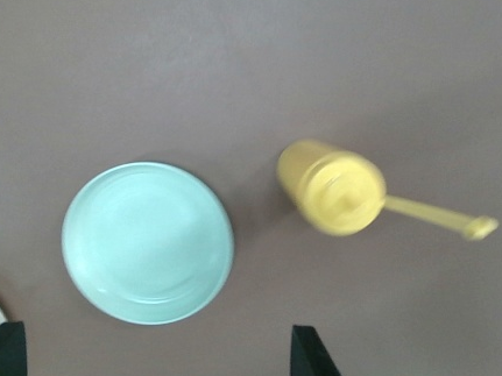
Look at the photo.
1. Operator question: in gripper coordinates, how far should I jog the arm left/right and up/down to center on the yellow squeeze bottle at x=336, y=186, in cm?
Move the gripper 12.4 cm to the right and 2.5 cm up.
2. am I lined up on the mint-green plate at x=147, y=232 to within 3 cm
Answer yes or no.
No.
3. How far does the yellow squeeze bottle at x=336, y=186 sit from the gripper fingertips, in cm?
Something like 22.9 cm.
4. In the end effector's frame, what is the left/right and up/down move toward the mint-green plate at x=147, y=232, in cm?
To center the mint-green plate at x=147, y=232 on the tool axis, the gripper moves 4.0 cm to the left and 5.9 cm down.
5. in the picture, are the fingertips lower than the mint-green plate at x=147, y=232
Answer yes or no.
Yes.
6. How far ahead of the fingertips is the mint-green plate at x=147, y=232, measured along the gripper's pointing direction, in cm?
37.7 cm along the approach axis.
